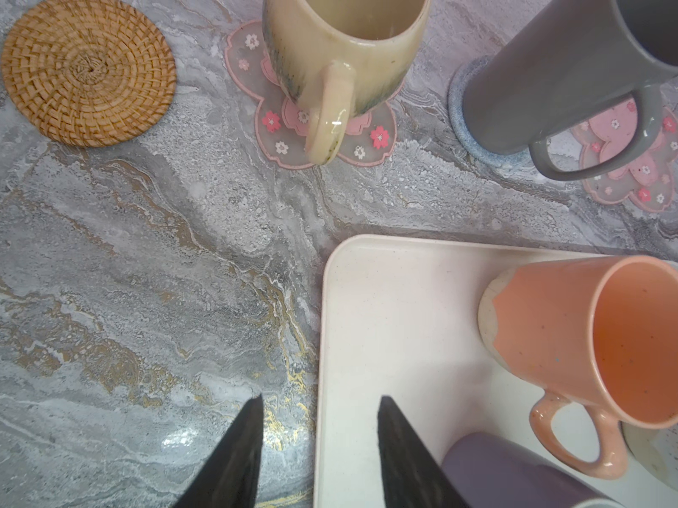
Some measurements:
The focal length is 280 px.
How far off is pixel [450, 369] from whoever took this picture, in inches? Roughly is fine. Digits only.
10
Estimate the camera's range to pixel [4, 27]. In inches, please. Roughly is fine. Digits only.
7
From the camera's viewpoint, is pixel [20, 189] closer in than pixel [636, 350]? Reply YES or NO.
YES
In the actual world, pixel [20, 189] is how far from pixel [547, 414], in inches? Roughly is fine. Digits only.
15
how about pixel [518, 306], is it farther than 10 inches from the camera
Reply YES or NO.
NO
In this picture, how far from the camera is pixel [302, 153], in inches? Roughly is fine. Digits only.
9
